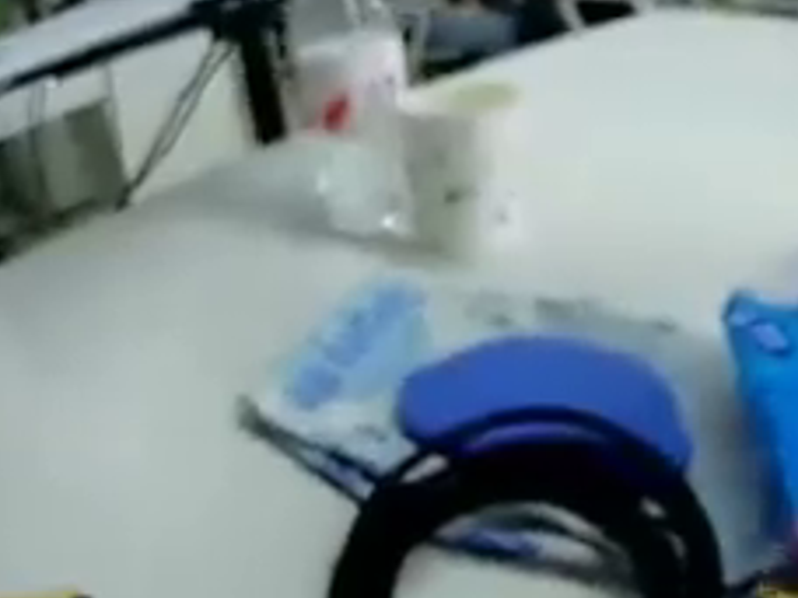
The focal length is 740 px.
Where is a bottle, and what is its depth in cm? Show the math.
Position in the image: (344, 33)
Edge pixels: (295, 80), (404, 80)
Span in the image = 404 - 295 = 109 px
Actual span ~ 6.2 cm
Depth = focal length * actual span / span in the image = 740 * 6.2 / 109 = 42.1 cm
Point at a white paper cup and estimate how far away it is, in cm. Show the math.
Position in the image: (460, 127)
Edge pixels: (404, 169), (509, 169)
Span in the image = 509 - 404 = 105 px
Actual span ~ 5.6 cm
Depth = focal length * actual span / span in the image = 740 * 5.6 / 105 = 39.5 cm
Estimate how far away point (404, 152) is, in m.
0.397
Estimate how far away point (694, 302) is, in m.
0.330
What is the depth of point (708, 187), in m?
0.444
